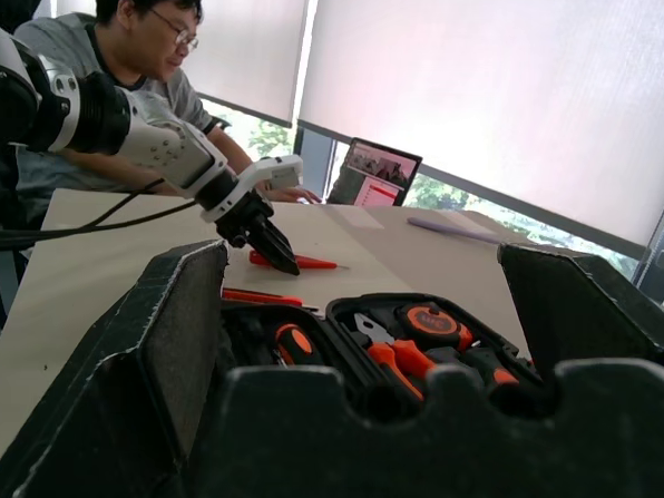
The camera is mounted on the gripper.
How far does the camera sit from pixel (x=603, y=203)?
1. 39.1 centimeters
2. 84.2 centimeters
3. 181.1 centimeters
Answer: 2
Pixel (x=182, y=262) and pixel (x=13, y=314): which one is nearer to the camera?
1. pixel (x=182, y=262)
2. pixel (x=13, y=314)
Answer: 1
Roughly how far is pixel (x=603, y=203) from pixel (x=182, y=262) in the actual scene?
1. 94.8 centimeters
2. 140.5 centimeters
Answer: 1
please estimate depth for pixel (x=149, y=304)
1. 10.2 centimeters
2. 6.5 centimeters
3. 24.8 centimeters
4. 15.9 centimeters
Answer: 2
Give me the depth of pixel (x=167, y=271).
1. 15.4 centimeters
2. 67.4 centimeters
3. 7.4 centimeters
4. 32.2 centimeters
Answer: 3
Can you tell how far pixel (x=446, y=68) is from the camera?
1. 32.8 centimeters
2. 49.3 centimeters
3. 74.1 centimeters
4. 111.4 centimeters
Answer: 4
